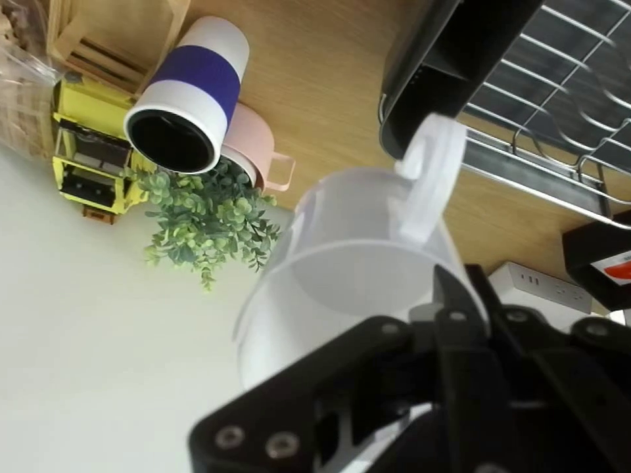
What's your best estimate of how long the cup at (178,119) is?
Answer: Tip to tip, the cup at (178,119) measures about 17.1 centimeters.
Depth of the cup at (178,119) from the viewer?
Answer: The photo places the cup at (178,119) at a depth of 46.6 centimeters.
